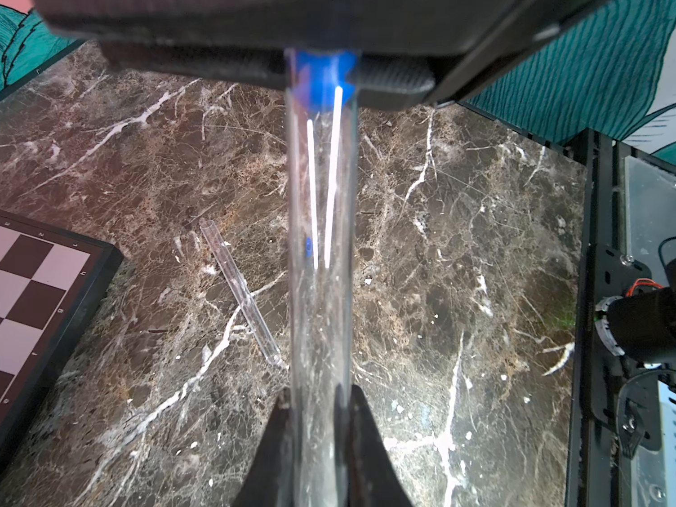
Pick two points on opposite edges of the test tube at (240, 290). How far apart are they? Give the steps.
Actual size ≈ 16.4 cm
Edges: (205, 219), (279, 367)
Size in pixels = √((279 − 205)² + (367 − 219)²) = 165 px
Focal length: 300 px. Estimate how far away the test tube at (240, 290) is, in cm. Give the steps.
Distance from the camera = focal length × actual size ÷ size in pixels = 300 × 16.4 ÷ 165 = 29.8 cm
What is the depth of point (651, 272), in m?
0.387
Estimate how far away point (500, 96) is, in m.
0.518
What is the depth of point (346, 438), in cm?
6.8
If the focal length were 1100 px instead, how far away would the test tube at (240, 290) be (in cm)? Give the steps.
Distance from the camera = focal length × actual size ÷ size in pixels = 1100 × 16.4 ÷ 165 = 109.3 cm
